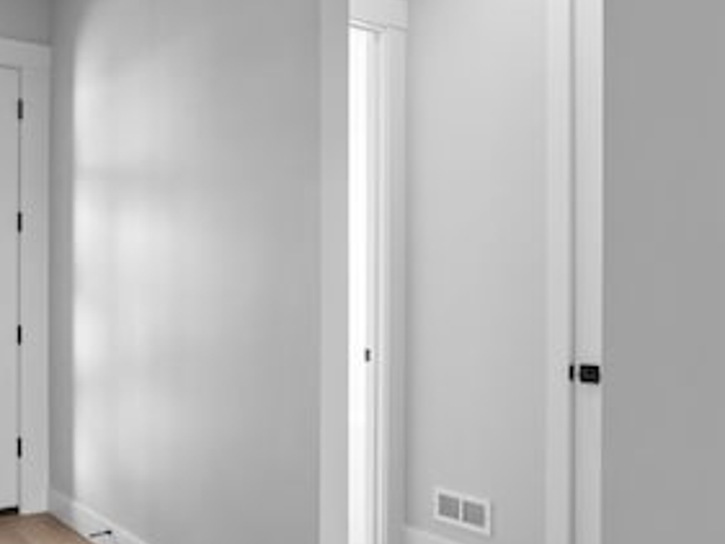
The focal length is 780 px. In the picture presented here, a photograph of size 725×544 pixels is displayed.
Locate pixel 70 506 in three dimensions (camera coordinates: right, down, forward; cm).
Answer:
(-150, 121, 374)

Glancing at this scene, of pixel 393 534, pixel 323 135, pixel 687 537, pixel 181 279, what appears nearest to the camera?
pixel 687 537

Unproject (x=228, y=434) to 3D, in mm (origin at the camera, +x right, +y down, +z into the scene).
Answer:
(-491, 589, 2752)

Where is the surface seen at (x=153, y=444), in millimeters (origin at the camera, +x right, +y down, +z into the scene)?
(-879, 726, 3131)

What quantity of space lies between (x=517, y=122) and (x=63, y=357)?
96.8 inches

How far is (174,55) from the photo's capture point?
3.11 m

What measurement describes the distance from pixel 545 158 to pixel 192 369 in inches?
63.0

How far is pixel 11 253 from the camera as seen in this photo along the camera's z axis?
392 cm

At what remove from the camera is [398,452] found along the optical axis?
3675 mm

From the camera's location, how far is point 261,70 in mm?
2653

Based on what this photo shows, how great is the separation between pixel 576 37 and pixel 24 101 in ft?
8.87

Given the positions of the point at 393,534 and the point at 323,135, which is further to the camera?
the point at 393,534

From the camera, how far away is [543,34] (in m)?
3.30

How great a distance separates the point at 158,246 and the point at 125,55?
950 mm

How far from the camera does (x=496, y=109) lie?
3450 mm

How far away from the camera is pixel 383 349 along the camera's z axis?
12.1 feet

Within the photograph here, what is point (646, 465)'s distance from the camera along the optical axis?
64.9 inches

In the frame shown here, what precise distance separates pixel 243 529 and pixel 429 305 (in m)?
1.44

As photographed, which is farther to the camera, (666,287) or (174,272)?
(174,272)

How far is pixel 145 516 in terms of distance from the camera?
10.4 feet

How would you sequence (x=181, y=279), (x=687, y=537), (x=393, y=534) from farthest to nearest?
(x=393, y=534) → (x=181, y=279) → (x=687, y=537)

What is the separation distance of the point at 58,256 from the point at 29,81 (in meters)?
0.97

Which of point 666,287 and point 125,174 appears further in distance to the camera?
point 125,174
